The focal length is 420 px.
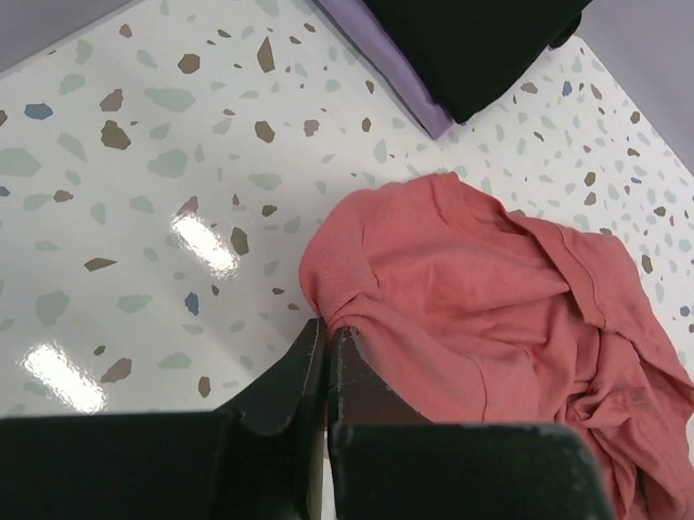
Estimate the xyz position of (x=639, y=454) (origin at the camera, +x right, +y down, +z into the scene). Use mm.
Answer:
(235, 158, 344)

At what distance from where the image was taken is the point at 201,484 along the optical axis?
31 mm

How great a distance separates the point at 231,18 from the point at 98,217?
0.192 metres

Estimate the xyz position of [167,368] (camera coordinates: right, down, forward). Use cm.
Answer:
(-12.6, 7.1, 28.3)

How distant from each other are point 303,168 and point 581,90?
13.43 inches

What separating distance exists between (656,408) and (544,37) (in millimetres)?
339

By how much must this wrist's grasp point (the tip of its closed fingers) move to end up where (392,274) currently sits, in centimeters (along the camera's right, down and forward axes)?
(3.5, -1.6, 15.3)

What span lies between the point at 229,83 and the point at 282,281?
0.162 metres

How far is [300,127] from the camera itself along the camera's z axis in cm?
34.6

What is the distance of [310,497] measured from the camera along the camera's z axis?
0.073 m

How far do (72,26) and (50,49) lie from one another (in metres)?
0.023

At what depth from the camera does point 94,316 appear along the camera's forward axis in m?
0.274

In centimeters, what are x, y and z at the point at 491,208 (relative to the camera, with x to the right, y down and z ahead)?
(12.2, -4.9, 37.5)

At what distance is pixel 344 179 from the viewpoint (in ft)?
1.151

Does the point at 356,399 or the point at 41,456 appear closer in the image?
the point at 41,456

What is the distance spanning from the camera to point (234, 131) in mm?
327

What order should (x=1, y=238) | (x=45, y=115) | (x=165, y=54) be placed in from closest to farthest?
1. (x=1, y=238)
2. (x=45, y=115)
3. (x=165, y=54)

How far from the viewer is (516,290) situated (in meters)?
0.342

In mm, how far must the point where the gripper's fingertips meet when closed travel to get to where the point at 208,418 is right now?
115

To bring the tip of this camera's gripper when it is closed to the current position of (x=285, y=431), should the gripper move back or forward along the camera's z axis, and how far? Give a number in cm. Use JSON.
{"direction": "back", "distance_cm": 8.7}

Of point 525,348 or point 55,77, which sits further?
point 525,348

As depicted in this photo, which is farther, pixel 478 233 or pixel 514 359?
pixel 478 233

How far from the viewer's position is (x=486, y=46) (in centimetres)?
35.3

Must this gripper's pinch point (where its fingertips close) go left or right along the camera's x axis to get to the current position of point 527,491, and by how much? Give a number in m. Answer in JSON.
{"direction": "right", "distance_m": 0.021}

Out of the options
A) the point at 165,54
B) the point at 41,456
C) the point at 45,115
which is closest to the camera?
the point at 41,456

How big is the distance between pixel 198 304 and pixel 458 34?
0.299 metres

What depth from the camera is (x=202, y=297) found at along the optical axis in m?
0.298
